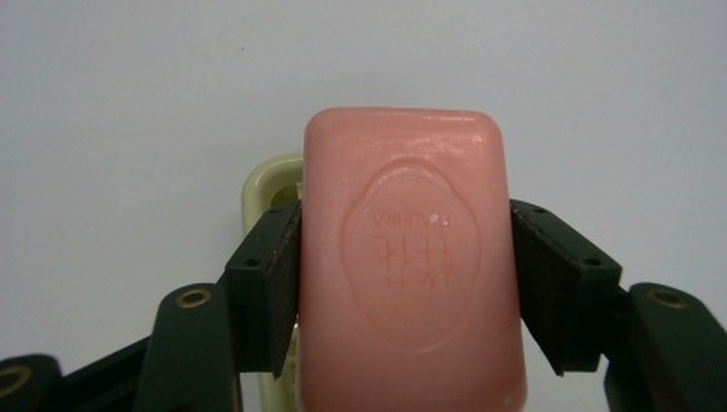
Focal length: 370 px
less depth (the soap dish at 264,184 vs the surface at 138,184)	soap dish at 264,184
shallower of the surface at 688,179 and the surface at 412,234	surface at 412,234
nearer of the surface at 566,90 and the surface at 400,397	surface at 400,397
estimated depth of the surface at 131,35 (millimeters)	239
